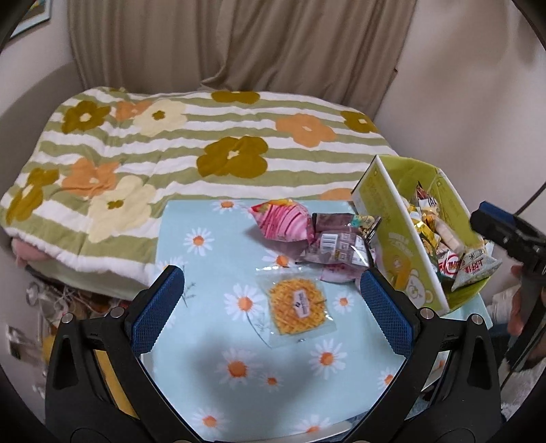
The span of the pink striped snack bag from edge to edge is 9 centimeters.
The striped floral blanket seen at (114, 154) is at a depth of 67 centimeters.
